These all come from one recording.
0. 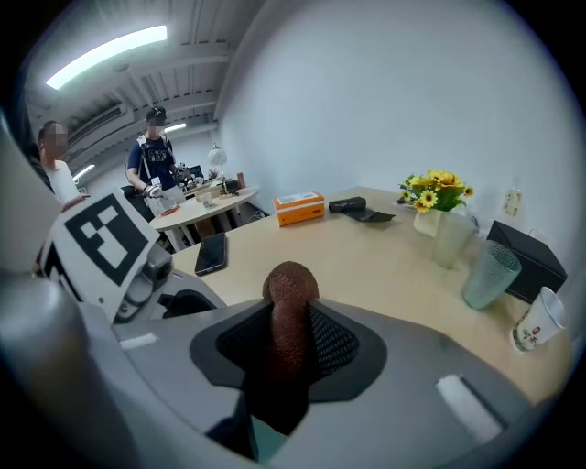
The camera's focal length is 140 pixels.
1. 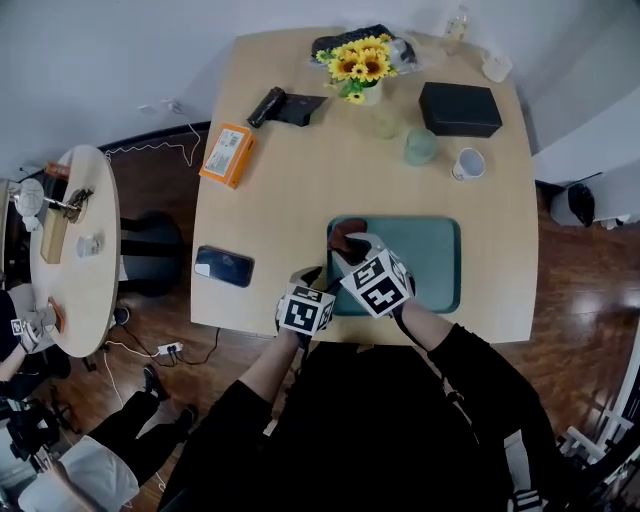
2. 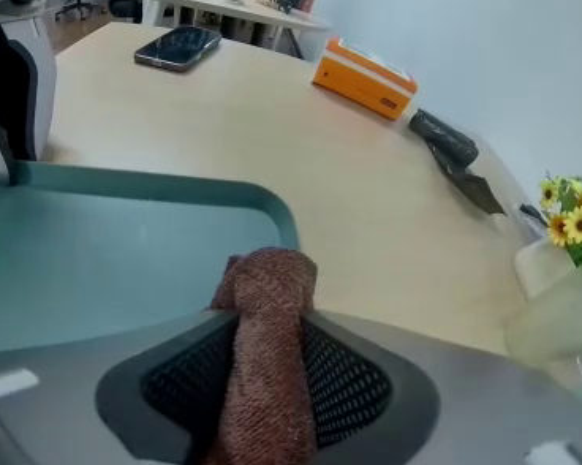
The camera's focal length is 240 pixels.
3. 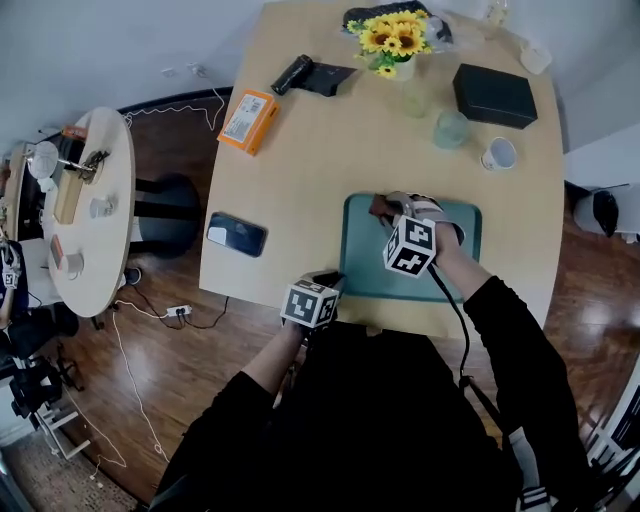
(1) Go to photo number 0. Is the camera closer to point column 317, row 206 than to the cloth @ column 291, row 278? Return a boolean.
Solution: false
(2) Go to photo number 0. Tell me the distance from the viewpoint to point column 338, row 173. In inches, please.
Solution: 33.9in
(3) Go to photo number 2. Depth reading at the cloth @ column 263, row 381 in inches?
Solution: 3.3in
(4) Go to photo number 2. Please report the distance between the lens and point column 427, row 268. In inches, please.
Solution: 8.2in
